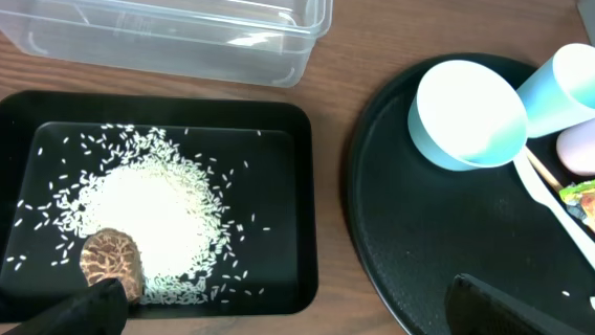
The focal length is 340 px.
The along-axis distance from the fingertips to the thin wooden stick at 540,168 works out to 269 mm.
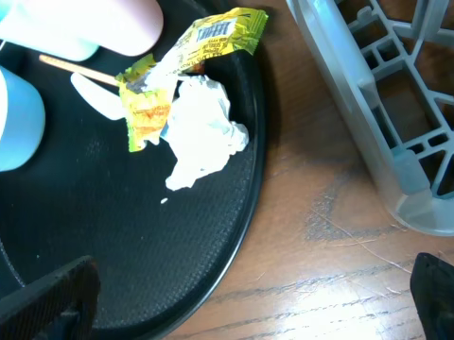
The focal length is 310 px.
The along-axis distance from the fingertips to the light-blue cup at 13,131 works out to 192 mm.
